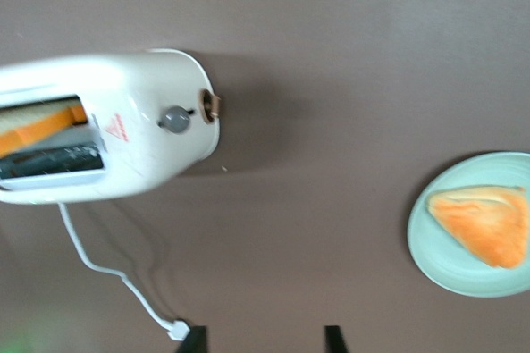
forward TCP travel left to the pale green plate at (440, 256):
30.7 cm
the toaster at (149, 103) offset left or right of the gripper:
left 11.2 cm
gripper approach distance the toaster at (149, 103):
15.9 cm
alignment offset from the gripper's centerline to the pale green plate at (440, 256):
right 21.1 cm, down 4.2 cm
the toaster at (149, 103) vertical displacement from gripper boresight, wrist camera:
up 13.1 cm
